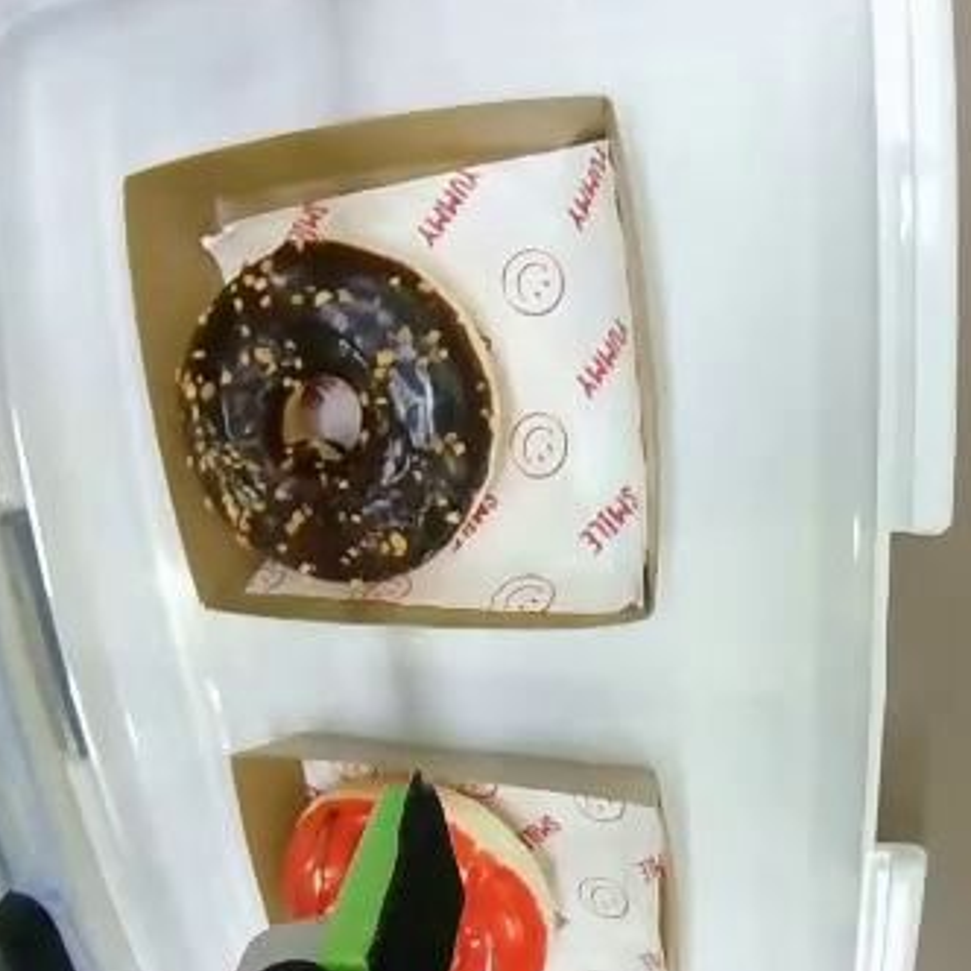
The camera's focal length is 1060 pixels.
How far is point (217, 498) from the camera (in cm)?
28.6
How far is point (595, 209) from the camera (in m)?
0.272
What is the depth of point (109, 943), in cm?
37.5
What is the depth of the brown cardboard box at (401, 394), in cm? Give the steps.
Actual size ≈ 13.8 cm
Opposite edges: (368, 120), (429, 623)
Size in the image = √((429 − 368)² + (623 − 120)²) = 507 px
Distance = focal length × actual size ÷ size in the image = 1060 × 13.8 ÷ 507 = 28.9 cm
